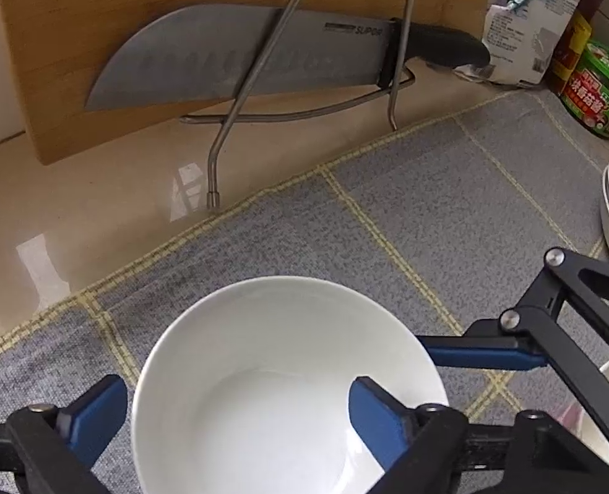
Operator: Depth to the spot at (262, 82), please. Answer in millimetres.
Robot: 216 mm
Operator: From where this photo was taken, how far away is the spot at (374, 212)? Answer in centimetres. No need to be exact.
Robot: 27 cm
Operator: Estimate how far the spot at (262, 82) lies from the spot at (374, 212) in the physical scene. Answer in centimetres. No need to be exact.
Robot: 10 cm
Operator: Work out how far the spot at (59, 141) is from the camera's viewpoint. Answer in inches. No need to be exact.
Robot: 6 in
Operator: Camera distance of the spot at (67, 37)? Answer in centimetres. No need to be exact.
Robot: 14 cm
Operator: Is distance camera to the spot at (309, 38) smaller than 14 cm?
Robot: no
